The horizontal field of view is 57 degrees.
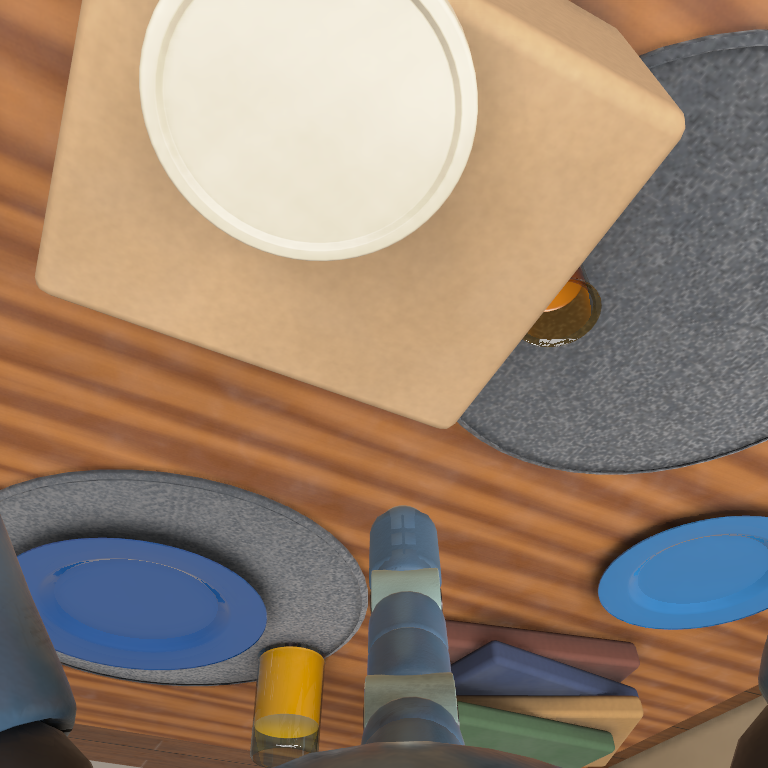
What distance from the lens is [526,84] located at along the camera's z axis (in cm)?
28.9

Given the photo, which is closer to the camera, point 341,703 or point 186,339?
point 186,339

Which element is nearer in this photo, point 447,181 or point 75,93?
point 447,181

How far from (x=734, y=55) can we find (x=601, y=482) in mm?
405

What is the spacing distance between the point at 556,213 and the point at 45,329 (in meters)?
0.410

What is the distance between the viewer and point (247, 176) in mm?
233

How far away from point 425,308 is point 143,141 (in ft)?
0.509

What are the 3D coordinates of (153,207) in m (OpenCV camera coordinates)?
(-0.108, -0.082, 0.328)

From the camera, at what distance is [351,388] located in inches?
15.98

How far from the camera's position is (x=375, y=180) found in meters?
0.234

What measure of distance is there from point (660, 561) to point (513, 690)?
0.832 ft

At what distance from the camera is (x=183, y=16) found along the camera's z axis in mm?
200

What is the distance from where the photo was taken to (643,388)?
23.50 inches

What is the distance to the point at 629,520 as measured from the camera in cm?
73.8

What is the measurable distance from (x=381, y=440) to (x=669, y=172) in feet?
1.069

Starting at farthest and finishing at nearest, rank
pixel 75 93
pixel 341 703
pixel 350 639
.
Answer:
pixel 341 703 > pixel 350 639 > pixel 75 93

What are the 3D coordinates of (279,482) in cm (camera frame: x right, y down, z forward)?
(-10.2, 9.6, 68.5)

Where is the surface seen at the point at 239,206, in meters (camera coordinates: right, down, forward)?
(-0.050, -0.061, 0.241)

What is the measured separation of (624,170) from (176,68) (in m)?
0.199

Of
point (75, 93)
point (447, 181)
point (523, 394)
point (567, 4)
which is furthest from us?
point (523, 394)

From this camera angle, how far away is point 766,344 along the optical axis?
1.852ft

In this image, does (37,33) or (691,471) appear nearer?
(37,33)

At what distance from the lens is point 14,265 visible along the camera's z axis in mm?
506
